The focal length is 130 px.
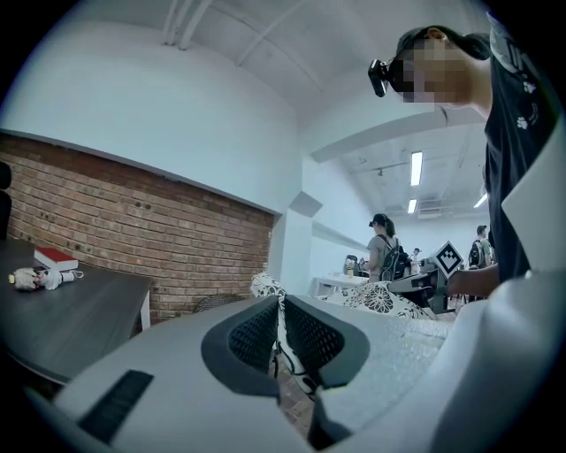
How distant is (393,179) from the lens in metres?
2.699

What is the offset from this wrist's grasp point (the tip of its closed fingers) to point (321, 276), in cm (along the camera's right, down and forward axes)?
(60.8, 72.6, 191.2)

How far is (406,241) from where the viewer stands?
11.614 ft

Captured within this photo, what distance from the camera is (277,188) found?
128.5cm

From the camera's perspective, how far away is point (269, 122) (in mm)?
1295

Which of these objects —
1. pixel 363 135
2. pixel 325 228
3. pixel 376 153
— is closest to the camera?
pixel 363 135

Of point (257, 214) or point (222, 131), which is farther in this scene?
point (257, 214)

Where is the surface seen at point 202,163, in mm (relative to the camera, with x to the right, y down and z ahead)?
(-564, -457, 815)

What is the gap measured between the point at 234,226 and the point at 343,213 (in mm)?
2035

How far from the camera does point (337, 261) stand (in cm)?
248.7

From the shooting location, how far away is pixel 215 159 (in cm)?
87.8

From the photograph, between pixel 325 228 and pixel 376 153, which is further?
pixel 376 153

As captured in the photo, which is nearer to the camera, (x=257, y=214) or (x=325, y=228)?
(x=257, y=214)

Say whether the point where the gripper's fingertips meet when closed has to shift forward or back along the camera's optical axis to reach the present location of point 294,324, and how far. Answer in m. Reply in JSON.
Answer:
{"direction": "back", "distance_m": 0.024}

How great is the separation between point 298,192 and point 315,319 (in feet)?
4.051

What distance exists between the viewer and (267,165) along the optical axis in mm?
1217

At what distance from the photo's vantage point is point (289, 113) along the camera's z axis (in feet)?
5.195

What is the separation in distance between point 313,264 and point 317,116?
6.726 ft

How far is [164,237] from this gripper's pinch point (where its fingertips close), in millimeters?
1019

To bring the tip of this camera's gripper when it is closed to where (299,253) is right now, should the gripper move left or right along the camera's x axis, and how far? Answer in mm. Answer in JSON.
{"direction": "right", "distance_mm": 164}

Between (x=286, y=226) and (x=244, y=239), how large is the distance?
15.87 inches

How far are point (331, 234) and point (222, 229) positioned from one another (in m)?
1.787

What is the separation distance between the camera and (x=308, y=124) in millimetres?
1500

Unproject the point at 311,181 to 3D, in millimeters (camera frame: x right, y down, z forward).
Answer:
(304, -483, 1351)

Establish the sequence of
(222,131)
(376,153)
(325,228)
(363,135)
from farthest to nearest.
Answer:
(376,153) → (325,228) → (363,135) → (222,131)

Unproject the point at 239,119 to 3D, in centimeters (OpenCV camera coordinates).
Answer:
(-40.9, -101.6, 103.0)

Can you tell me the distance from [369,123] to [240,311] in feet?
5.131
